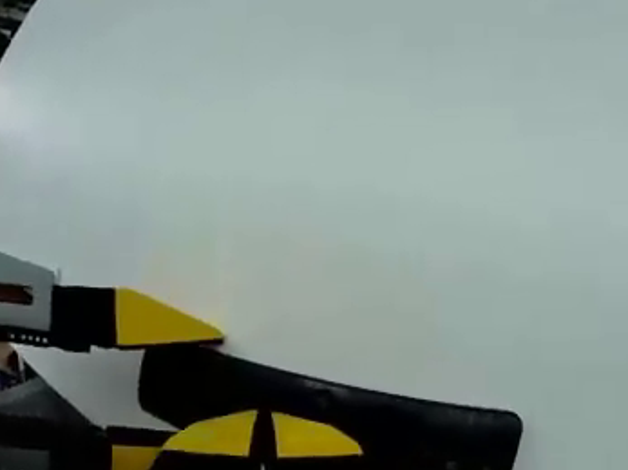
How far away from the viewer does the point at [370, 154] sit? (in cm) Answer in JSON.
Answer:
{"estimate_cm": 15.2}
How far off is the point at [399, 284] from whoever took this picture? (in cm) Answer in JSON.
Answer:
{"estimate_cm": 13.5}
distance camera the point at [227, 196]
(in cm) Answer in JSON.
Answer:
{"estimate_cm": 17.3}
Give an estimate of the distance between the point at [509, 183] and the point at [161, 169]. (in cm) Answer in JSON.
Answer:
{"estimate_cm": 17.1}
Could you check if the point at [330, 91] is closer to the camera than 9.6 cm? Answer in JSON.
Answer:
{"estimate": false}
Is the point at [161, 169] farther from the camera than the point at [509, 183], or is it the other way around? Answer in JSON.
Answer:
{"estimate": "point at [161, 169]"}
